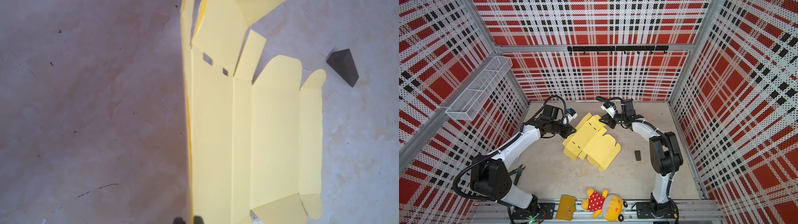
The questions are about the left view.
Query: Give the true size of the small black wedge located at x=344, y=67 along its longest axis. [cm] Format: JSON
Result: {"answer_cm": 6.5}
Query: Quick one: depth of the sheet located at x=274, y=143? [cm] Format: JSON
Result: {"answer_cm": 26.3}
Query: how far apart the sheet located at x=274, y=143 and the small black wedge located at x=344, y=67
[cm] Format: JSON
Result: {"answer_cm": 21.0}
